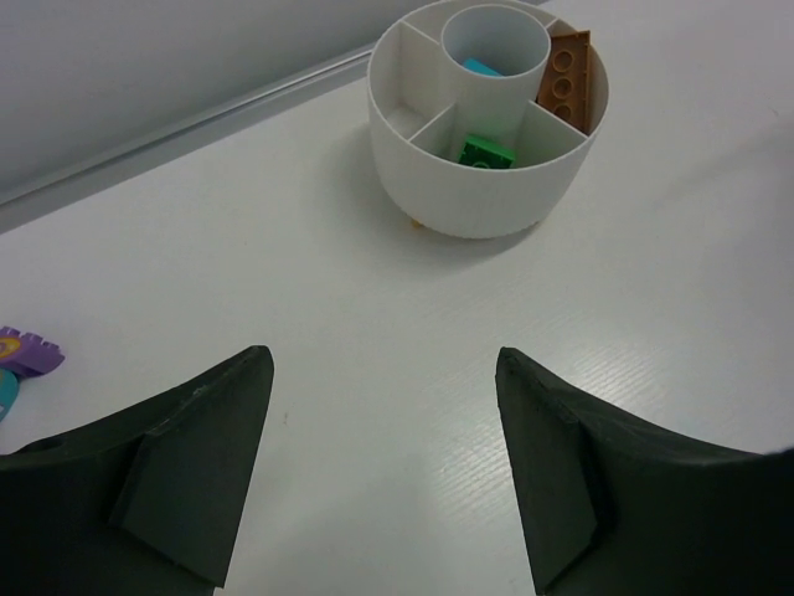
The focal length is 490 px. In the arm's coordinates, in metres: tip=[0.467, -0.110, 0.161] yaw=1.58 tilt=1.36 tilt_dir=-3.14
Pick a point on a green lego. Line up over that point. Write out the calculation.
Green lego: at (480, 152)
Where the gripper would land: (394, 452)
Offset right in the picture ≈ 0.052 m
Offset up in the picture ≈ 0.153 m
Picture right, in the arm's axes = (cos(yaw), sin(yaw)) = (cos(1.58), sin(1.58)) = (-0.009, 1.000)
Picture up, in the arm's axes = (-sin(yaw), cos(yaw)) = (-1.000, -0.009)
Move = offset right × picture right + offset up × picture up = 0.052 × (-0.009, 1.000) + 0.153 × (-1.000, -0.009) = (-0.153, 0.051) m
New position = tip + move = (0.467, -0.110) + (-0.153, 0.051) = (0.314, -0.059) m
Length of the move = √((-0.153)² + 0.051²) = 0.161 m
Already lined up (within 0.02 m)? 0.161 ≥ 0.02, so no
